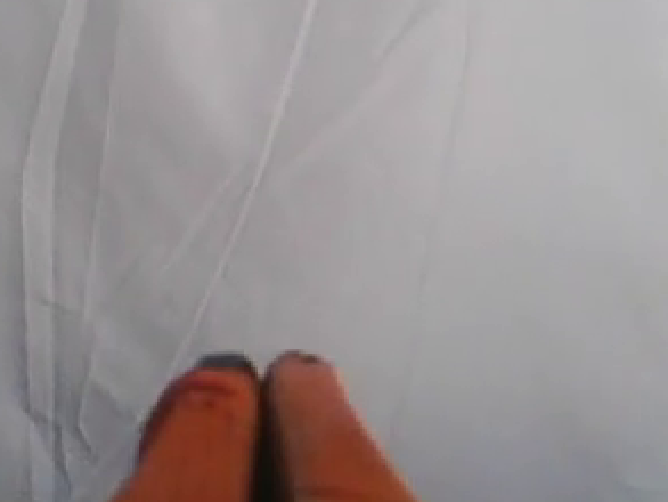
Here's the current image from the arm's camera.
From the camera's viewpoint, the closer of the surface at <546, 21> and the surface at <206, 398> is the surface at <206, 398>.
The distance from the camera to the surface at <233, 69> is 33 inches.
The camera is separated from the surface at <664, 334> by 39 inches.
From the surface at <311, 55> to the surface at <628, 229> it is 12 inches.
